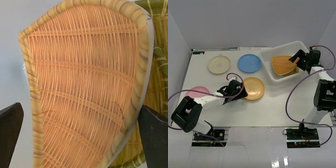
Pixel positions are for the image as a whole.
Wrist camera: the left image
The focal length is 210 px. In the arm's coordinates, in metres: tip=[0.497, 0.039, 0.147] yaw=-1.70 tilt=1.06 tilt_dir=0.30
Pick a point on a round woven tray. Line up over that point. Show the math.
Round woven tray: pixel (165, 88)
Going straight down, the gripper lands at: (144, 102)
Error right in the image ~ 0.037 m
Error up in the image ~ 0.016 m
Image right, in the arm's axes = (cos(yaw), sin(yaw)) = (cos(-1.70), sin(-1.70)) = (-0.129, -0.992)
Image up, in the arm's axes = (-sin(yaw), cos(yaw)) = (0.992, -0.129)
Move = error right * image right + error up * image up = 0.037 * (-0.129, -0.992) + 0.016 * (0.992, -0.129) = (0.011, -0.039) m
Target = tip + move = (0.497, 0.039) + (0.011, -0.039) = (0.508, 0.000) m
Length of the move = sqrt(0.011**2 + (-0.039)**2) = 0.041 m
Lined up before moving (within 0.02 m)? 0.041 >= 0.02, so no
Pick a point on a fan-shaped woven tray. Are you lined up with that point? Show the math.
Fan-shaped woven tray: pixel (88, 88)
Going straight down, the gripper lands at: (144, 102)
Error right in the image ~ -0.034 m
Error up in the image ~ 0.016 m
Image right, in the arm's axes = (cos(yaw), sin(yaw)) = (cos(-1.70), sin(-1.70)) = (-0.129, -0.992)
Image up, in the arm's axes = (-sin(yaw), cos(yaw)) = (0.992, -0.129)
Move = error right * image right + error up * image up = -0.034 * (-0.129, -0.992) + 0.016 * (0.992, -0.129) = (0.020, 0.032) m
Target = tip + move = (0.497, 0.039) + (0.020, 0.032) = (0.517, 0.071) m
Length of the move = sqrt(0.020**2 + 0.032**2) = 0.038 m
Lined up (within 0.02 m)? 0.038 >= 0.02, so no
